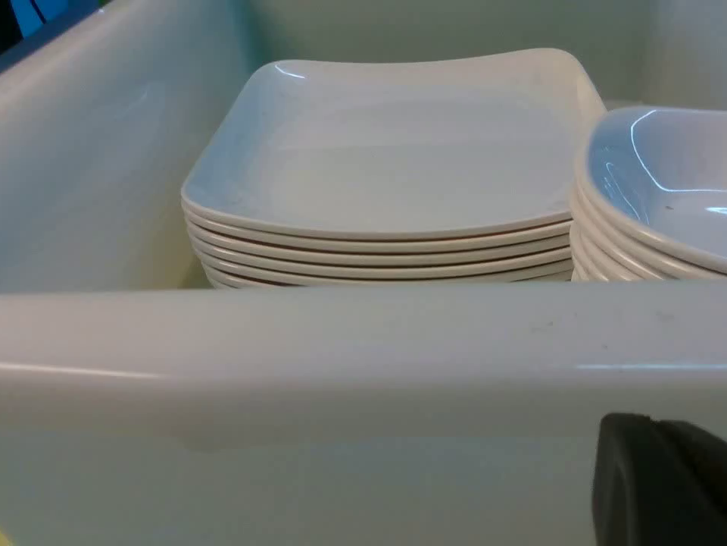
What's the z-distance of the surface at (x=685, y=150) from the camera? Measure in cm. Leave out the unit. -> 26.5
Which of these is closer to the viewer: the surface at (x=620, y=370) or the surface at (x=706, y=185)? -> surface at (x=620, y=370)
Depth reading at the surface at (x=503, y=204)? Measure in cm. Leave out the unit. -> 33.7
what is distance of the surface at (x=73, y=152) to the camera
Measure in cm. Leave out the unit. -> 31.8
